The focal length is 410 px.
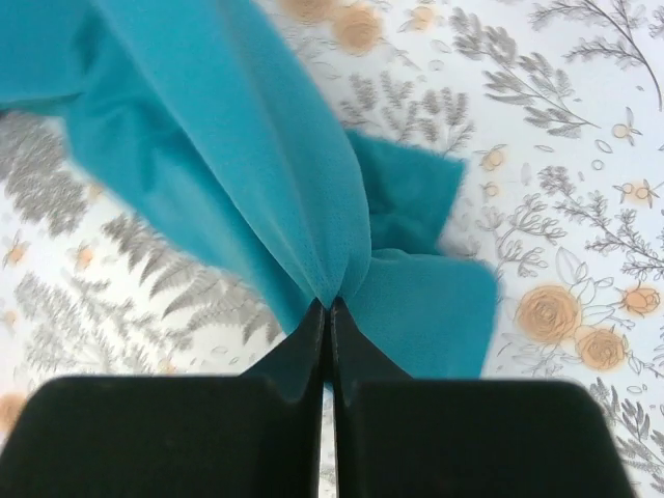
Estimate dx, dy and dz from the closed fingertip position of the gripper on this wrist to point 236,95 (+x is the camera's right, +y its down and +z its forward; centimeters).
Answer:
(-3.6, -8.1, 0.9)

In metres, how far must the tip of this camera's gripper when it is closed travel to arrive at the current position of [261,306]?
0.157

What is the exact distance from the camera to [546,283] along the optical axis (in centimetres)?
26.3

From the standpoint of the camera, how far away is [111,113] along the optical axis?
0.277 m

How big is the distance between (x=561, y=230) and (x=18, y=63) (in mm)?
378

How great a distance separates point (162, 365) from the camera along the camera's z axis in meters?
0.317

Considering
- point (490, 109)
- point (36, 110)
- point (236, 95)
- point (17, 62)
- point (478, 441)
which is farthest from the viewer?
point (36, 110)

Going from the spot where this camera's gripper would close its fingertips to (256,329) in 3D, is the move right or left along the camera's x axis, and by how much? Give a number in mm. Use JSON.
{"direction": "left", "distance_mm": 54}

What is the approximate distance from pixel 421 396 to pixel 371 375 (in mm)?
48

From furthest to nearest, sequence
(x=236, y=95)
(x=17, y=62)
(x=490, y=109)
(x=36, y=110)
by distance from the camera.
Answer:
(x=36, y=110), (x=17, y=62), (x=490, y=109), (x=236, y=95)

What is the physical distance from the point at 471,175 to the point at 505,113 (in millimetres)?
43

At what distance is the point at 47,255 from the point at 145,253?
8.7cm

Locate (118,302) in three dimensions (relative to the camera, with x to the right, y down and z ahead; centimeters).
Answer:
(-16.6, 3.8, 31.5)

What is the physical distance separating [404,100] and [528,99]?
7.6 cm

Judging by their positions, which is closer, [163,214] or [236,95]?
[236,95]

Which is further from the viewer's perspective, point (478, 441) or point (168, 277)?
point (168, 277)

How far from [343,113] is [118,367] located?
0.262 m

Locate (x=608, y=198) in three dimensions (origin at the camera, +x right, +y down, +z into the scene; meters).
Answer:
(0.171, -0.034, 0.250)

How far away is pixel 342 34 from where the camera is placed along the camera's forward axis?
10.30 inches

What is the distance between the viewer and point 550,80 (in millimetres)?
246

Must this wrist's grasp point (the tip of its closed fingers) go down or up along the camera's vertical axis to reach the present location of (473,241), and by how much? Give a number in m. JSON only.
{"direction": "up", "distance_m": 0.027}

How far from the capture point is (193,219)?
27.1 cm

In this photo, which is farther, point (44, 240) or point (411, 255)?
point (44, 240)

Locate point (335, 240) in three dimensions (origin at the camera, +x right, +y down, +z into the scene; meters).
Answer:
(0.001, -0.005, 0.154)

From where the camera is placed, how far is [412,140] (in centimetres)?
26.4

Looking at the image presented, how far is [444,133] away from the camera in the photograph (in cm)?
26.0

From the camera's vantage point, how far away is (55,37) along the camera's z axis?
272mm
